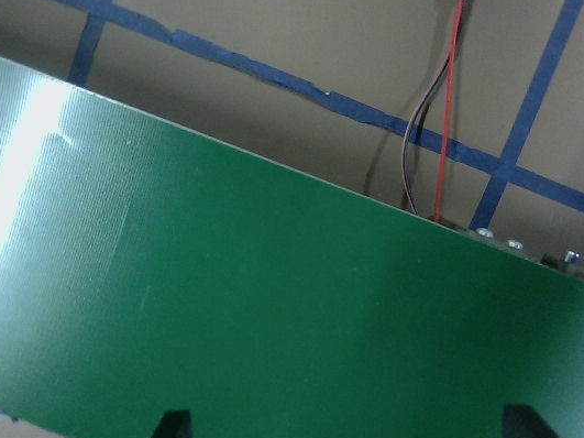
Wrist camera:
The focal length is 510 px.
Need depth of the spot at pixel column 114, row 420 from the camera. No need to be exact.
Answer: 23 cm
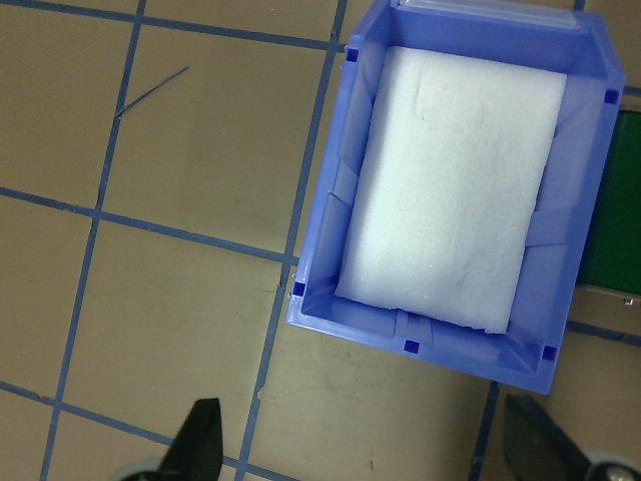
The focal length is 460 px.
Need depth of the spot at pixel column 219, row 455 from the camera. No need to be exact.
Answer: 15 cm
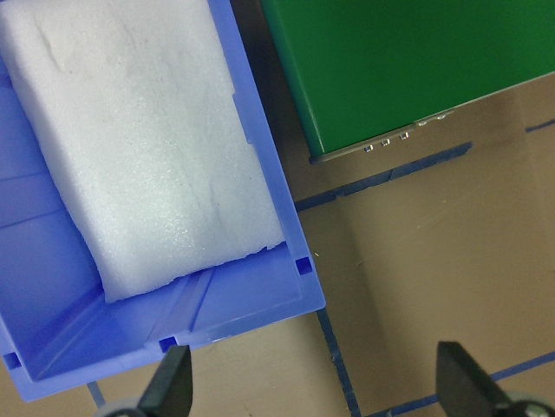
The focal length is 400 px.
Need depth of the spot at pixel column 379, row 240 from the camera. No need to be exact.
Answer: 39 cm
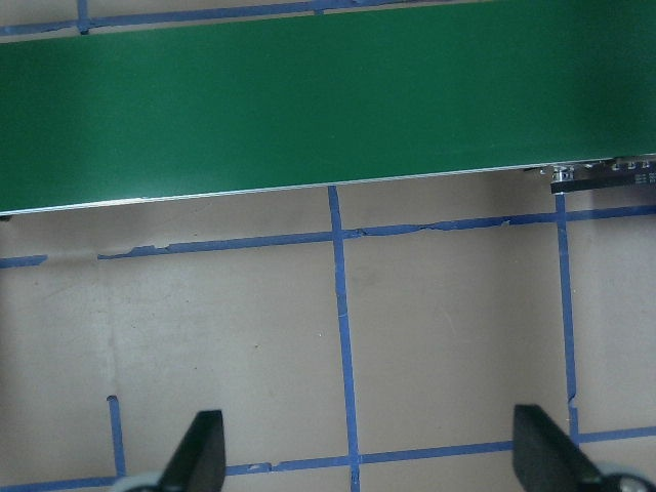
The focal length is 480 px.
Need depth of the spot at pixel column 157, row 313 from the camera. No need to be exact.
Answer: 50 cm
